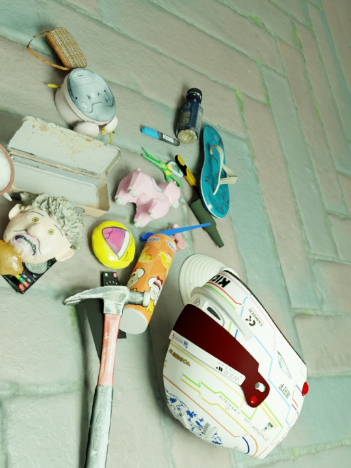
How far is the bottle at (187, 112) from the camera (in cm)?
144.2
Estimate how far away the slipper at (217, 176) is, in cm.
142.8
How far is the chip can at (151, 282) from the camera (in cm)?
111.1
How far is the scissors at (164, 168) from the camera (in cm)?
133.0
